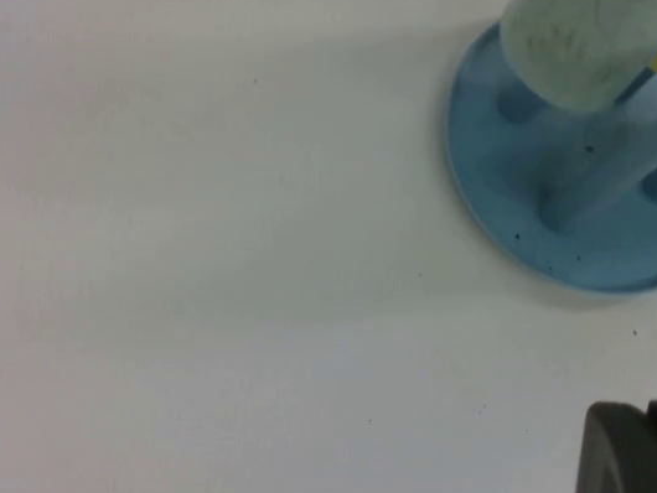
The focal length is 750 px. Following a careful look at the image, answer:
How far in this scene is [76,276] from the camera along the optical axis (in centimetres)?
40.4

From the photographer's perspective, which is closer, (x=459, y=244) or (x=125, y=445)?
(x=125, y=445)

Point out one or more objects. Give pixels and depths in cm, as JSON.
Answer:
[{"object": "stand", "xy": [503, 172], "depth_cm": 47.1}, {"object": "cup", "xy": [589, 24], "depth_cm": 35.7}]

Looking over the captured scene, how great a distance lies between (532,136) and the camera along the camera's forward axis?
1.589 ft

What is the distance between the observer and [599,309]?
44.6 cm

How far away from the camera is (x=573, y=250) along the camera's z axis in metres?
0.456

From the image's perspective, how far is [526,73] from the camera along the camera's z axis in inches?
15.83

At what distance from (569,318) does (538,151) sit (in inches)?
4.41

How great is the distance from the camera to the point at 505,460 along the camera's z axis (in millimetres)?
403

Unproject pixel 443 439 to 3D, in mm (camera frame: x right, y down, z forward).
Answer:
(62, 105, 401)

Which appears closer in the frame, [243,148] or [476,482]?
[476,482]

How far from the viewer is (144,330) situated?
399 mm

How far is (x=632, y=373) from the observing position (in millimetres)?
434

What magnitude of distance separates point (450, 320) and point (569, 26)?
168 millimetres

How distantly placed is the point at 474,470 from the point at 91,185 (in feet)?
0.860

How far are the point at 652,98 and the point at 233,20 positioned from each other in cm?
26.8

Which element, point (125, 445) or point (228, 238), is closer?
point (125, 445)

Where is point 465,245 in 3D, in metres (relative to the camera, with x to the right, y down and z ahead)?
(0.082, 0.000, 0.448)
